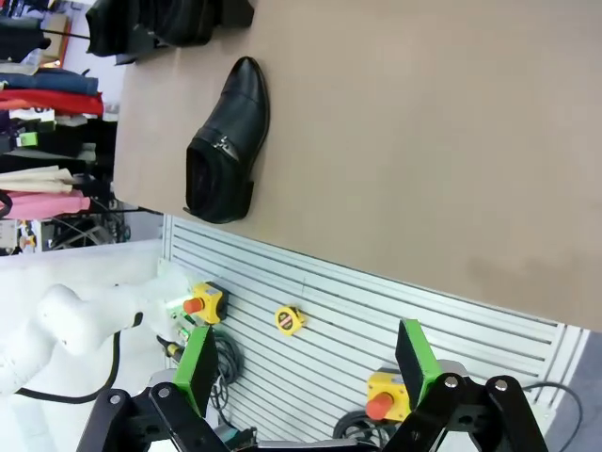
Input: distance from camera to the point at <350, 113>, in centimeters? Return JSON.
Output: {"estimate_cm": 44.0}
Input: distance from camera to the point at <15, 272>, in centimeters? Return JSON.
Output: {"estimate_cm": 128.0}
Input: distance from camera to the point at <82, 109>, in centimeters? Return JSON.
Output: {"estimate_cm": 139.5}
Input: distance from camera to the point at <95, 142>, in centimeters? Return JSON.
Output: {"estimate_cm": 154.9}
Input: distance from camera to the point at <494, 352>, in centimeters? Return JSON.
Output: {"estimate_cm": 46.6}
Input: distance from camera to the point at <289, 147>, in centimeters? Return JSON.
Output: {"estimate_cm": 50.6}
